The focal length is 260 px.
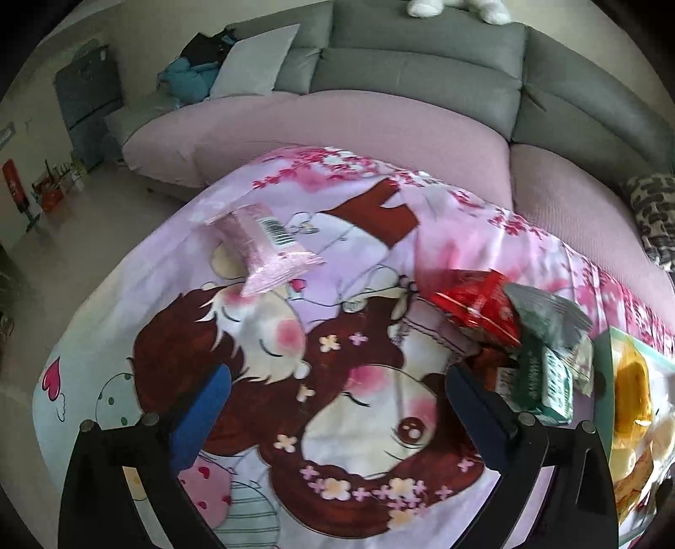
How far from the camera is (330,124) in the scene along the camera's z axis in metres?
0.466

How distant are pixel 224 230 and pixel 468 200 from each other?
28.5 centimetres

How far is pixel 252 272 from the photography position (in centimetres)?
17.7

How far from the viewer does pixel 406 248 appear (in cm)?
22.6

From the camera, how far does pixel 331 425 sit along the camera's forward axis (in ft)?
0.492

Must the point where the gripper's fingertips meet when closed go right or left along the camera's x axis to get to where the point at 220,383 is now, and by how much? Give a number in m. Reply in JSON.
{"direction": "left", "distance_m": 0.048}

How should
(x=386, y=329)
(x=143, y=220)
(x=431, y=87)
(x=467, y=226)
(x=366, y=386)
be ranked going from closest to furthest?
1. (x=366, y=386)
2. (x=386, y=329)
3. (x=467, y=226)
4. (x=431, y=87)
5. (x=143, y=220)

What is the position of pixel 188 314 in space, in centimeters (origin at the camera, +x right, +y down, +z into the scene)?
(-12.1, 1.9, 18.8)

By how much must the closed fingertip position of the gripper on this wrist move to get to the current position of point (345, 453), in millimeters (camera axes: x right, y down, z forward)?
(6, 66, 8)

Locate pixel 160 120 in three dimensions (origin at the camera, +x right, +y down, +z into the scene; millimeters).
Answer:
(-781, -755, 766)

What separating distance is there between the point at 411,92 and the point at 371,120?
0.355 m

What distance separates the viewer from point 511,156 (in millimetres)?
534

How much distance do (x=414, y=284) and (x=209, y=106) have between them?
105.3 centimetres

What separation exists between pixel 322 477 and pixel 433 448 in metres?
0.073

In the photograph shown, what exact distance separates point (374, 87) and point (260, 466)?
992 millimetres

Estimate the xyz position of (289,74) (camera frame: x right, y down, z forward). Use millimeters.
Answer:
(-196, -896, 782)

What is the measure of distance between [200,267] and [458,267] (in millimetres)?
238

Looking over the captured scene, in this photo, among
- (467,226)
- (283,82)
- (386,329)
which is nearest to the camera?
(386,329)

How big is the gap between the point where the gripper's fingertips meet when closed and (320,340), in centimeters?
5.4

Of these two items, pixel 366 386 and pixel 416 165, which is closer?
pixel 366 386

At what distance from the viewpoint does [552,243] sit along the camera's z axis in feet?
0.817

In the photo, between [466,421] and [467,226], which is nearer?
[466,421]

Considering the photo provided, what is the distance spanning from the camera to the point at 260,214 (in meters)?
0.206

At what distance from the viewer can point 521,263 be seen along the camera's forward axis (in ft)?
0.740

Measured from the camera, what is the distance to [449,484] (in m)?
0.121

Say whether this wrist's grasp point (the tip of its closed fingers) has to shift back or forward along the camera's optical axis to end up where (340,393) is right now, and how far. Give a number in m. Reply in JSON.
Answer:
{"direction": "forward", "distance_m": 0.033}

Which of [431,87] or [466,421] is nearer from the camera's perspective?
[466,421]
